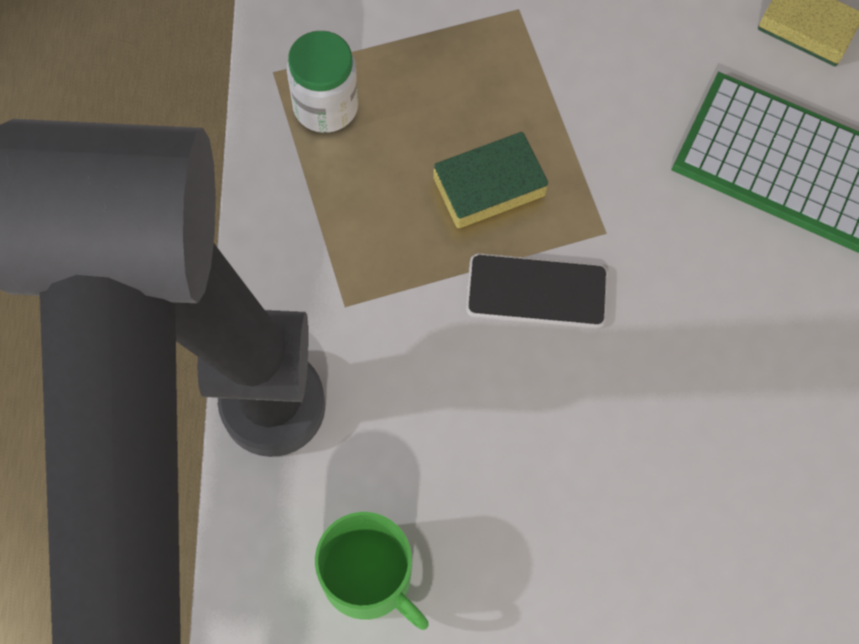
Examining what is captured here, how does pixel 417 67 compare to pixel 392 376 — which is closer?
pixel 392 376

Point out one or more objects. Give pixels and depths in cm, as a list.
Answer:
- mug [367,568]: 116.2 cm
- jar [322,80]: 123.2 cm

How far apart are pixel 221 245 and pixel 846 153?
67.0 cm

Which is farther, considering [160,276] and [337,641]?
[337,641]

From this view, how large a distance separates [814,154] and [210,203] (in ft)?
2.96

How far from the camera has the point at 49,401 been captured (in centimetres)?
54.9

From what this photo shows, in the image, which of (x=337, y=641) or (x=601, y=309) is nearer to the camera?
(x=337, y=641)

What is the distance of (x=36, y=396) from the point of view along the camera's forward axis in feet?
6.49

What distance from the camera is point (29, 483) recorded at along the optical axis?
1.93 metres

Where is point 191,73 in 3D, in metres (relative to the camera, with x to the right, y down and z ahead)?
(-0.423, -0.442, 2.184)

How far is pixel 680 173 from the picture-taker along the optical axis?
1309mm

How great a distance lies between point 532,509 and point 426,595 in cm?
13.1

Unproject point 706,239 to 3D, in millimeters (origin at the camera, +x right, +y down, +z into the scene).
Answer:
(291, -87, 1289)

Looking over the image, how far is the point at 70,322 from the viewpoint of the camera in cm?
53.3

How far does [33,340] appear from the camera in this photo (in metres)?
2.01

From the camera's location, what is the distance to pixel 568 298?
1.25 m

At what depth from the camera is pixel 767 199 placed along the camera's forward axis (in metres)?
1.29

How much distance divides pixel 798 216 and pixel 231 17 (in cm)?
127.9
